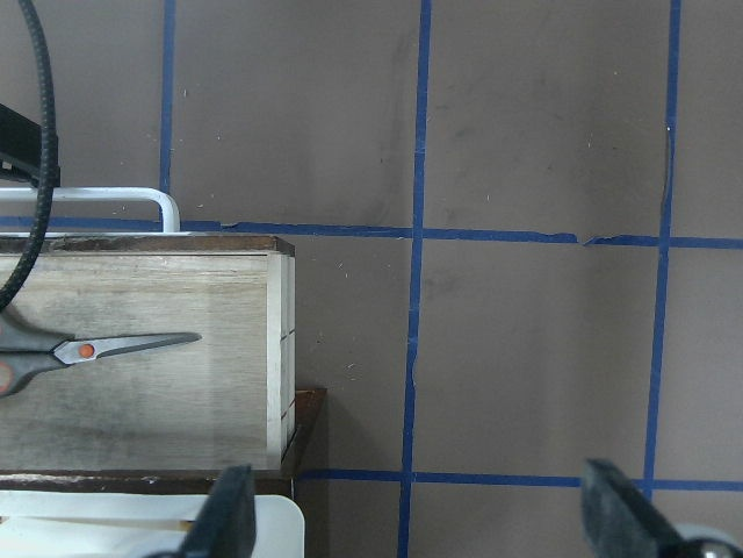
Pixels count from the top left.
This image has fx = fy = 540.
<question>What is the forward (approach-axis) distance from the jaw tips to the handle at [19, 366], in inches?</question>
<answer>8.4 in</answer>
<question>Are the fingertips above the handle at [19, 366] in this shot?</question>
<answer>no</answer>
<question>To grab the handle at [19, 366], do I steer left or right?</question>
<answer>left</answer>
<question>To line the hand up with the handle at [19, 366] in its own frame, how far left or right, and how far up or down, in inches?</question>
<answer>left 10.4 in; down 1.0 in</answer>
